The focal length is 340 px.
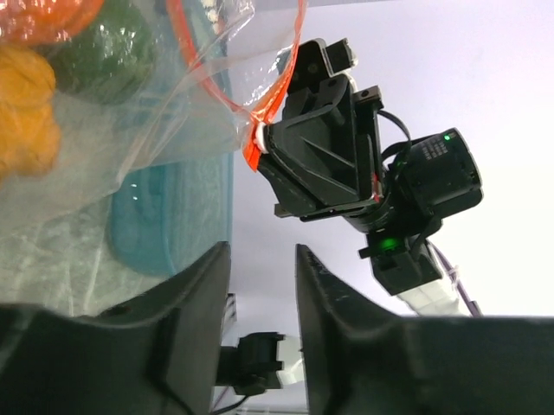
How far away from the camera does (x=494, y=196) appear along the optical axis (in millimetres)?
781

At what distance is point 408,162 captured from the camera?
0.287 metres

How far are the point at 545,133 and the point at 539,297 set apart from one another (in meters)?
0.378

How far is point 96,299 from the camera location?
32.6cm

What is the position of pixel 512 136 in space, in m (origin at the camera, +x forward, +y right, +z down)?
(0.773, 0.545, -0.170)

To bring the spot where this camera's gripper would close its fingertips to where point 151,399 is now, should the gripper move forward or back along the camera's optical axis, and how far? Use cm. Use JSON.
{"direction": "back", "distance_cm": 8.7}

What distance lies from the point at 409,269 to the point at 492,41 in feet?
2.423

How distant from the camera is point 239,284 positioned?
86.3 centimetres

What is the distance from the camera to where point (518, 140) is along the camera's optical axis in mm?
772

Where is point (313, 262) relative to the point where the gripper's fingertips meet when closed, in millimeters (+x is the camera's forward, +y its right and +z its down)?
(-32, 19, 1)

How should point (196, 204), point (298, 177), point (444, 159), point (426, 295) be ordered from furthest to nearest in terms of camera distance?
point (196, 204) > point (426, 295) > point (444, 159) > point (298, 177)

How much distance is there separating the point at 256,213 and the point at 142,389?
2.599ft

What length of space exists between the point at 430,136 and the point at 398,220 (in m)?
0.081

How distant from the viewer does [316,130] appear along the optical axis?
8.31 inches

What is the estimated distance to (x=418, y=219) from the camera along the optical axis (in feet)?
1.030

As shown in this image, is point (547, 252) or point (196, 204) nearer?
point (196, 204)

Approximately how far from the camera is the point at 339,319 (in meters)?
0.070

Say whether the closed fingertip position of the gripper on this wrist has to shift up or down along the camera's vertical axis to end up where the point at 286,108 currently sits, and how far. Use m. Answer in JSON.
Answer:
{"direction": "up", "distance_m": 0.094}

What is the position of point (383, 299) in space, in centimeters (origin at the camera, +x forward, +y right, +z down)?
(82.1, 26.1, 21.9)

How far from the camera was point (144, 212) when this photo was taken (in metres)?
0.425

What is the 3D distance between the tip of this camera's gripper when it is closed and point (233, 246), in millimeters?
721

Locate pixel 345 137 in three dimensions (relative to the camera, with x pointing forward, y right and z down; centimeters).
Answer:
(22.6, 4.7, -4.9)

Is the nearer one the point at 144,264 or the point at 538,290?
the point at 144,264

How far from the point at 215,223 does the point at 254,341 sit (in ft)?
0.911

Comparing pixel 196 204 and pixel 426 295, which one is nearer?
pixel 426 295

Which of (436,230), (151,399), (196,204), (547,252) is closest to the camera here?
(151,399)

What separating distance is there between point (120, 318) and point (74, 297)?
278 mm
